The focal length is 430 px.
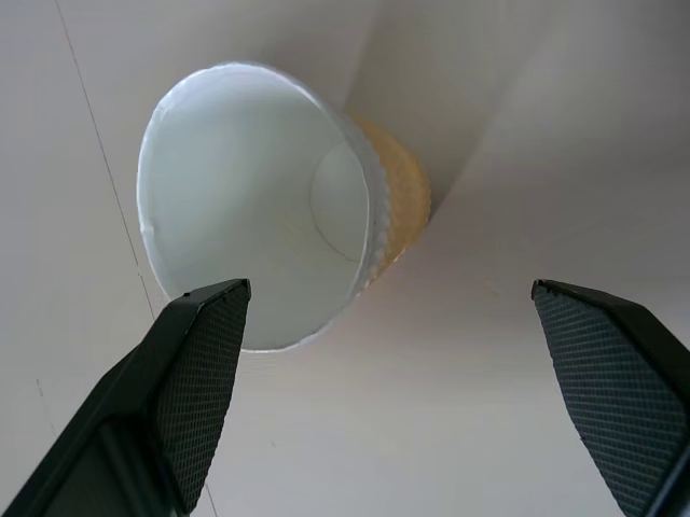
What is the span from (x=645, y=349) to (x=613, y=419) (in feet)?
0.050

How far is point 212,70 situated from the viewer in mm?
106

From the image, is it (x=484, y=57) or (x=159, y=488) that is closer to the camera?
(x=159, y=488)

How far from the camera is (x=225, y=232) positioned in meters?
0.146

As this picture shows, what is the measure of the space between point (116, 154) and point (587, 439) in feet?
0.916

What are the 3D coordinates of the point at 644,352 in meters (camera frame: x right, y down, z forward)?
(0.047, 0.014, 0.066)

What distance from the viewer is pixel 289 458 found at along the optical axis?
0.810 feet

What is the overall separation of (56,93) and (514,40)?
0.282 meters

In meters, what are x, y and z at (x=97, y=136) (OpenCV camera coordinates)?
(-0.158, -0.080, 0.265)

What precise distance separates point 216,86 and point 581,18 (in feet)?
0.405

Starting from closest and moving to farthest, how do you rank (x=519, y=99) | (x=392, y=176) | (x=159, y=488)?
(x=159, y=488)
(x=392, y=176)
(x=519, y=99)

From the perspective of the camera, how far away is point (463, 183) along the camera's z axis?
0.557ft

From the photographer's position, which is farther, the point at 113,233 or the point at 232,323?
the point at 113,233

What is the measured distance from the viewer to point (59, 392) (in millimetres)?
356

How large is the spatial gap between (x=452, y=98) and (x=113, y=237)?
23.1 centimetres

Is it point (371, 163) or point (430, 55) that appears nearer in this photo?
point (371, 163)

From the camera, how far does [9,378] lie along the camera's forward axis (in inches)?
15.37

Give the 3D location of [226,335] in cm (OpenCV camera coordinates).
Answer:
(-2.5, 1.5, 8.8)

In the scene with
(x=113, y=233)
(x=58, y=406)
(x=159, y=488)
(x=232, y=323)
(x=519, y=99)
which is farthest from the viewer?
(x=58, y=406)

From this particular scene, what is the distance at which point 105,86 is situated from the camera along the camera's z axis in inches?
9.95

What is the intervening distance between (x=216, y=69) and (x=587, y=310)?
0.101 metres

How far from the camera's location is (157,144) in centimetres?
12.2

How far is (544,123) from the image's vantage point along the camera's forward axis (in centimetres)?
15.3
